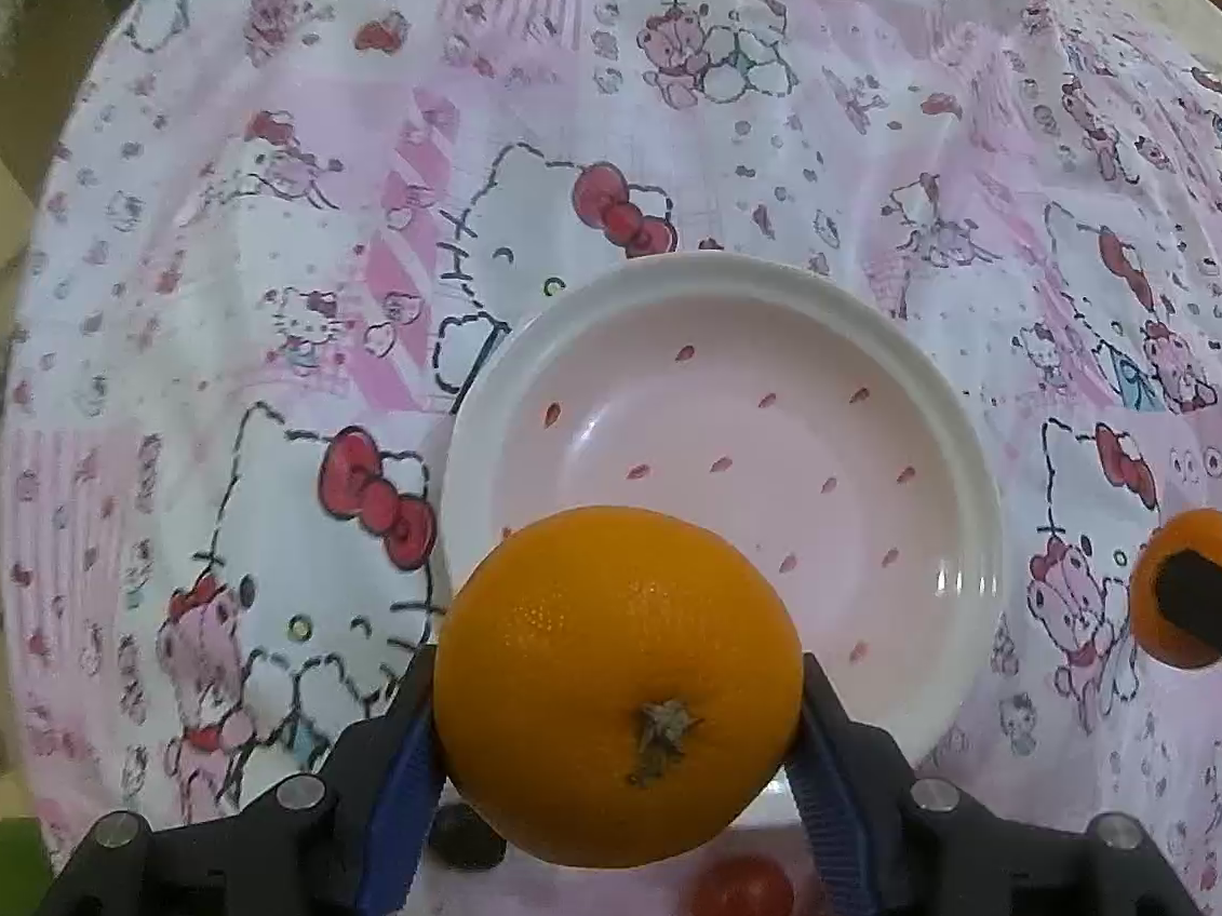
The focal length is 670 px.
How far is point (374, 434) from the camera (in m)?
0.206
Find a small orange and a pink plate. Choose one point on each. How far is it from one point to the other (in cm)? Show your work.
Small orange: pixel (620, 662), depth ≈ 8.3 cm
Pink plate: pixel (722, 389), depth ≈ 25.0 cm
Gap across the image ≈ 7.4 cm
Depth gap = 25.0 - 8.3 = 16.7 cm
Distance = √(gap across the image² + depth gap²) = √(7.4² + 16.7²) = 18.3 cm
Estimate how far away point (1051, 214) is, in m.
0.312
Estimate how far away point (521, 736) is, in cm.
8.3
